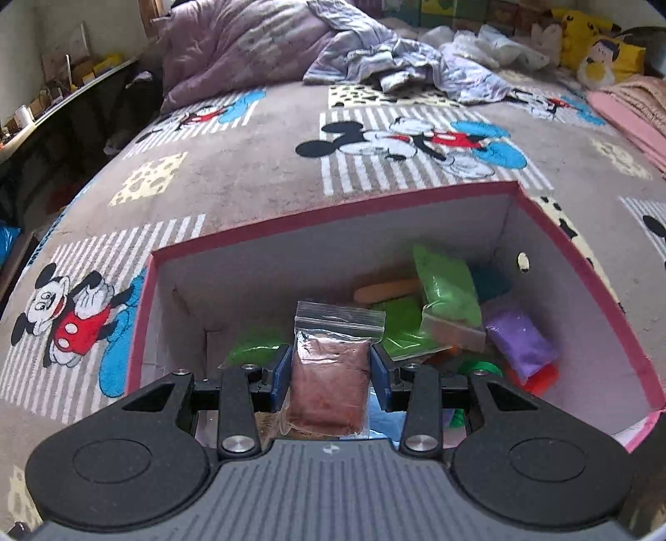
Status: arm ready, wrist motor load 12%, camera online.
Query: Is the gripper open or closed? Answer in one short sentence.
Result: The gripper is partly open, with a small bag between its fingers.
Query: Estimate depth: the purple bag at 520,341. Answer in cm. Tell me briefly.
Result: It's 18.7 centimetres away.
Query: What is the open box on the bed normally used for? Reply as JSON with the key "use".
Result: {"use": "holding or storing things"}
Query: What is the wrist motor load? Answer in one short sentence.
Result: The wrist motor load is 12%.
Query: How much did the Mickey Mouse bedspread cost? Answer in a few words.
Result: Can't tell from the photo.
